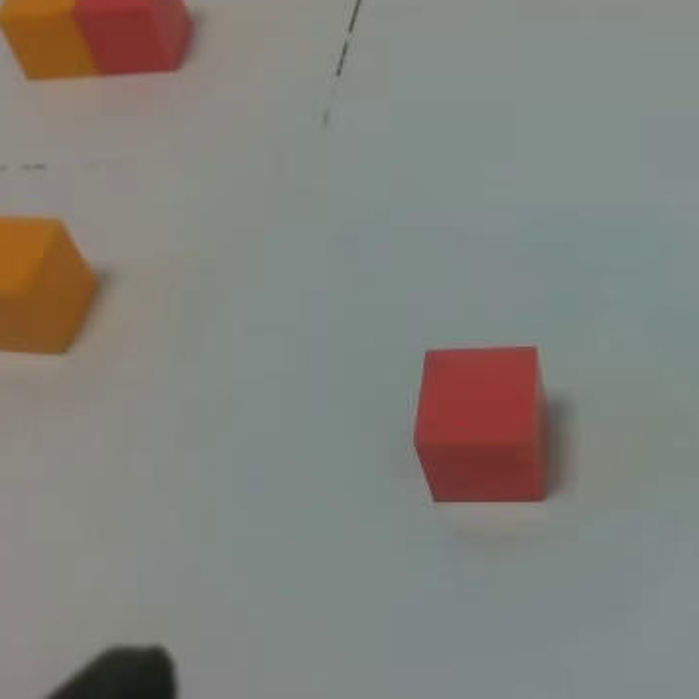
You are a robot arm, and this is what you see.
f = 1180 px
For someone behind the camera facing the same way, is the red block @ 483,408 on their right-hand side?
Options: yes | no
yes
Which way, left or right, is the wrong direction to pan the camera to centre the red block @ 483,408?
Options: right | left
left
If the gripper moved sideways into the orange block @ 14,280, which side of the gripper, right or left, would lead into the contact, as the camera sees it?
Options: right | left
left
